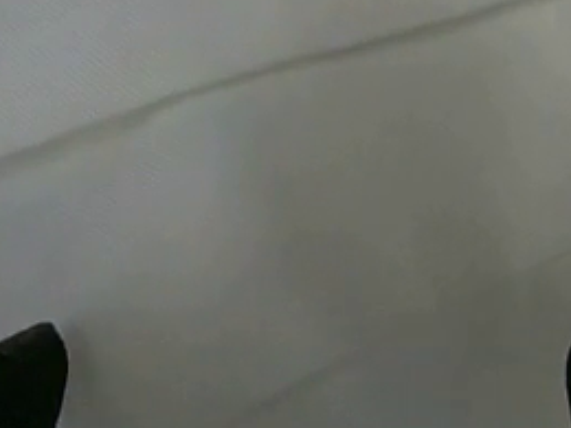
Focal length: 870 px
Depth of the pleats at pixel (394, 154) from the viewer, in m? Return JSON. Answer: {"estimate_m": 0.20}
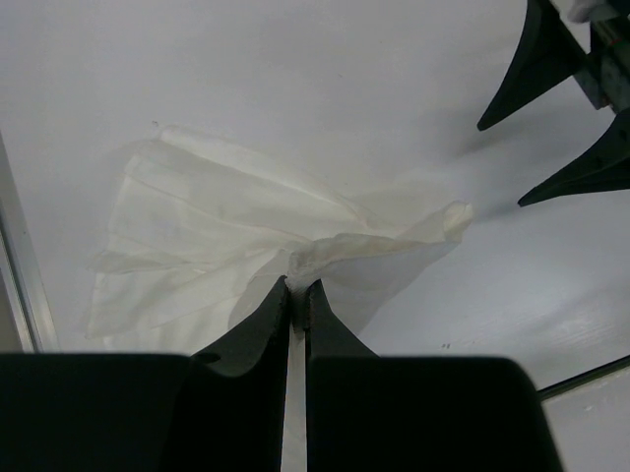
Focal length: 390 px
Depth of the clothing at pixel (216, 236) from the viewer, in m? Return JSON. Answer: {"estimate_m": 0.42}
